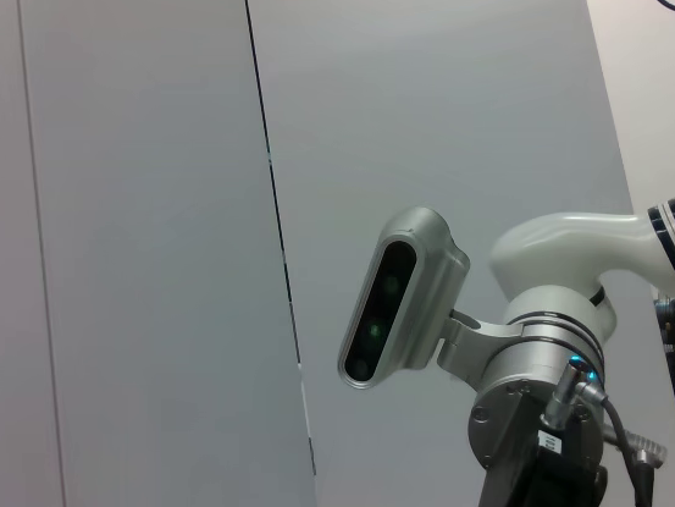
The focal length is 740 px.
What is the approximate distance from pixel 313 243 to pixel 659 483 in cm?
45.7

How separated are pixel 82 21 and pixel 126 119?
94 millimetres

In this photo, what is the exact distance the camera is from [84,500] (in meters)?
0.58

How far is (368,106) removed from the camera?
91.3 cm

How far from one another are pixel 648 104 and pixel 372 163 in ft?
4.82

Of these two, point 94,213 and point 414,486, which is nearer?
point 94,213

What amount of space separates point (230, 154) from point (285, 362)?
254mm

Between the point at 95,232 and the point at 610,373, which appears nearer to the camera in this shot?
the point at 95,232

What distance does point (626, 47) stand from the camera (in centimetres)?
212.4

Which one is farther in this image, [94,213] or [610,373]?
[610,373]

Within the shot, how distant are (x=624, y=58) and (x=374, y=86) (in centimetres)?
146.5

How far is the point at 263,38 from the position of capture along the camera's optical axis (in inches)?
37.70

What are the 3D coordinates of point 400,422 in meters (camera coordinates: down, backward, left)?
(0.196, -0.866, -0.073)

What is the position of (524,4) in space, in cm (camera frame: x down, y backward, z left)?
(-28.4, -86.6, -21.2)

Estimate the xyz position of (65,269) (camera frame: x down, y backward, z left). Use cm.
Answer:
(1.3, -60.7, 22.4)

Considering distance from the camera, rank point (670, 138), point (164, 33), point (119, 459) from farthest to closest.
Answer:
point (670, 138) → point (164, 33) → point (119, 459)

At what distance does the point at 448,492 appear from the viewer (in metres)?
0.84

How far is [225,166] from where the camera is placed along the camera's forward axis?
848 mm

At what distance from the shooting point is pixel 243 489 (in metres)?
0.77

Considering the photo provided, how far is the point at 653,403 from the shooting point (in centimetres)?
78.0

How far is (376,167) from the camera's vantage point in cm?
90.3

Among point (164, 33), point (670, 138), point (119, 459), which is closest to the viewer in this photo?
point (119, 459)

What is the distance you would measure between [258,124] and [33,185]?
379 millimetres
